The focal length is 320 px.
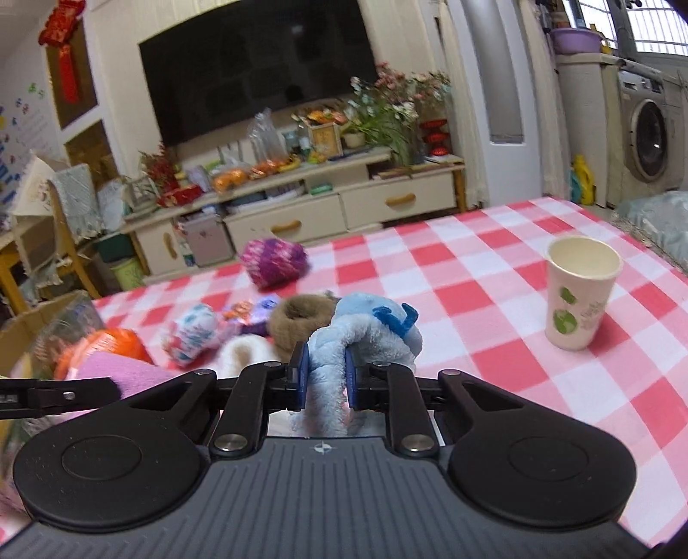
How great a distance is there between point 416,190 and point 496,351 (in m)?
1.200

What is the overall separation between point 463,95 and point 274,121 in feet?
2.891

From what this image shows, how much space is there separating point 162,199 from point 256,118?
581 millimetres

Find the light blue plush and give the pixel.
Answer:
(364,340)

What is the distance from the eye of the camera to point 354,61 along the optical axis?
127.4 centimetres

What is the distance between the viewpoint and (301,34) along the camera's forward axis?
47.44 inches

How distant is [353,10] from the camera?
1.148m

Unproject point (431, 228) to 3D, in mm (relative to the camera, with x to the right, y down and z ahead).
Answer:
(157, -65, 472)

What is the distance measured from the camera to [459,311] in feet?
0.953

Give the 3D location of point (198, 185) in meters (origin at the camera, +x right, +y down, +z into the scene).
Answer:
(-0.579, -0.385, 1.333)

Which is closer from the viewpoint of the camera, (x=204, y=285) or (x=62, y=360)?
(x=62, y=360)

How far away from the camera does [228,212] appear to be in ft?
4.527

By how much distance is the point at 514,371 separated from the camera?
0.208 m

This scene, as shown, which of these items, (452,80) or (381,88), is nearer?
(452,80)

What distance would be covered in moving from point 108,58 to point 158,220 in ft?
3.529

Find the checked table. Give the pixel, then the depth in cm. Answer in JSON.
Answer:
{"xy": [494, 275], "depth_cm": 32.7}

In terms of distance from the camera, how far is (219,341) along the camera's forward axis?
1.018ft

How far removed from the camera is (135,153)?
1.463 metres

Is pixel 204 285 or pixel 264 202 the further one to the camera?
pixel 264 202
